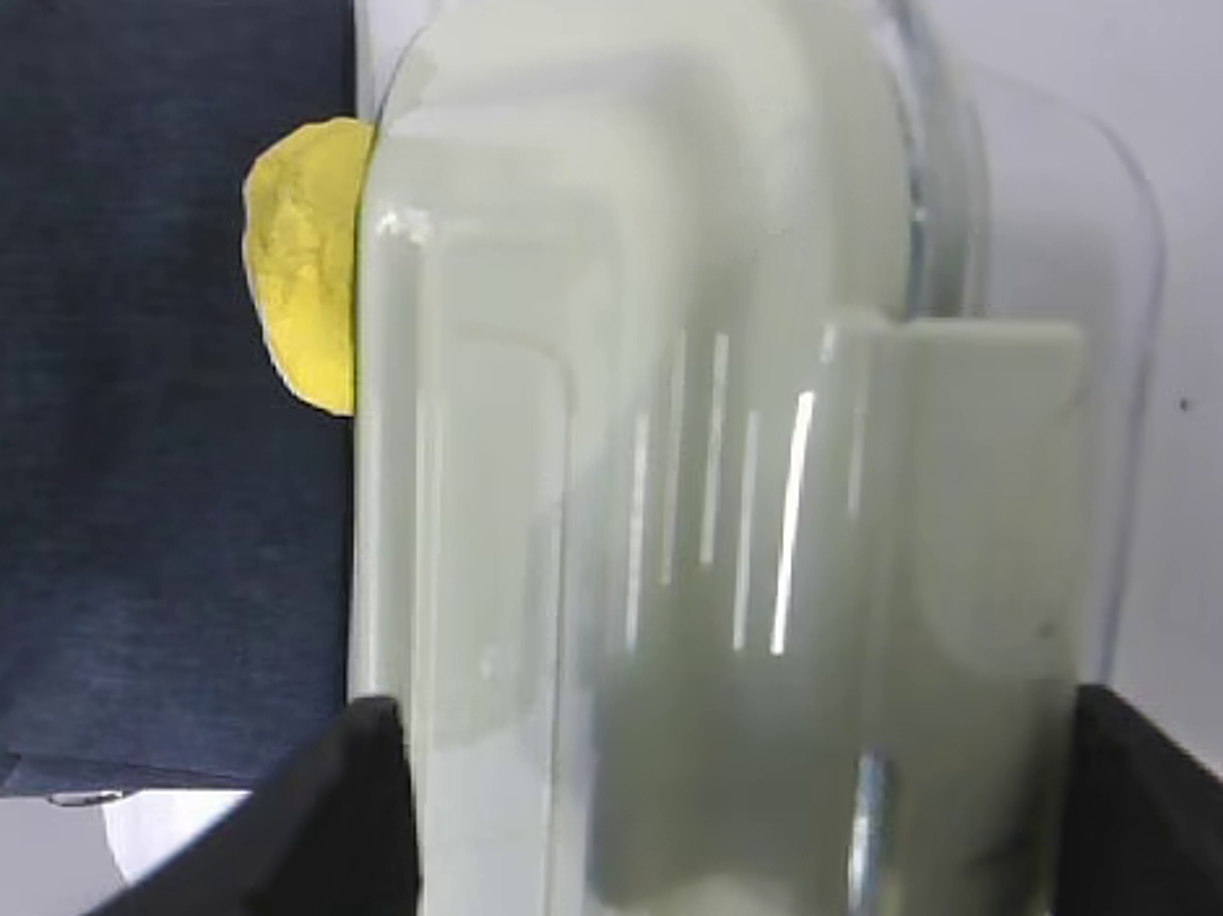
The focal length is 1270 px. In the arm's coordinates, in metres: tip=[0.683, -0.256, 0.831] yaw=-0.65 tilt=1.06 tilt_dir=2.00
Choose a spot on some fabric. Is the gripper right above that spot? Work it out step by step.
Fabric: pixel (123, 503)
Where the gripper would land: (722, 774)
Offset right in the image: about -0.233 m
Offset up in the image: about 0.026 m
Image right, in the arm's axes = (cos(yaw), sin(yaw)) = (cos(-0.65), sin(-0.65)) = (0.796, -0.605)
Image up, in the arm's axes = (-sin(yaw), cos(yaw)) = (0.605, 0.796)
Move = offset right * image right + offset up * image up = -0.233 * (0.796, -0.605) + 0.026 * (0.605, 0.796) = (-0.170, 0.162) m
Goal = tip + move = (0.683, -0.256) + (-0.170, 0.162) = (0.513, -0.094) m
Distance to move = sqrt((-0.170)^2 + 0.162^2) = 0.235 m
Lined up (within 0.02 m)? 0.235 >= 0.02, so no
